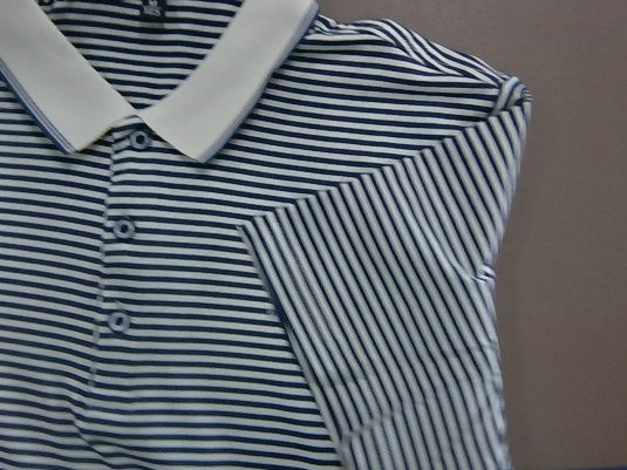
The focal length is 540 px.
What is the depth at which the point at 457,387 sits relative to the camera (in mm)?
280

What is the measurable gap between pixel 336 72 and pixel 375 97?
26 mm

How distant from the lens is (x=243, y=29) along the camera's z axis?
29.9 cm

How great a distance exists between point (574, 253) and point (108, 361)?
25.9 cm

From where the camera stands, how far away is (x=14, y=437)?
285 mm

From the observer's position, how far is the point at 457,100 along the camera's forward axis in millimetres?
297

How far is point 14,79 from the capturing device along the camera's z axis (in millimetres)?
295

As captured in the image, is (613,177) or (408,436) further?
(613,177)

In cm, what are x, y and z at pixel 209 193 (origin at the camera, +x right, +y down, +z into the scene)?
(-5.7, -2.3, 29.8)

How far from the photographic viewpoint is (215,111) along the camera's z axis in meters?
0.30

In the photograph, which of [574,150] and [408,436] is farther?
[574,150]

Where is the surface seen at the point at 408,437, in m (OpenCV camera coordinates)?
(0.049, 0.104, 0.281)

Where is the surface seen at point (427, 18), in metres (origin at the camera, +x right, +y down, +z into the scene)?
(0.065, -0.125, 0.308)

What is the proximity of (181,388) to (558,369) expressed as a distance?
20.3cm

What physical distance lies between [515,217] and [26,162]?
0.891 ft

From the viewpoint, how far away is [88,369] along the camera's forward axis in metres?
0.29

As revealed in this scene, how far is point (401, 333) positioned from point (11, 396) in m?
0.21

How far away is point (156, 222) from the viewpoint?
293mm

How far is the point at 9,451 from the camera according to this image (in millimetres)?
285

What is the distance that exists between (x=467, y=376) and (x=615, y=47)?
20.5 centimetres
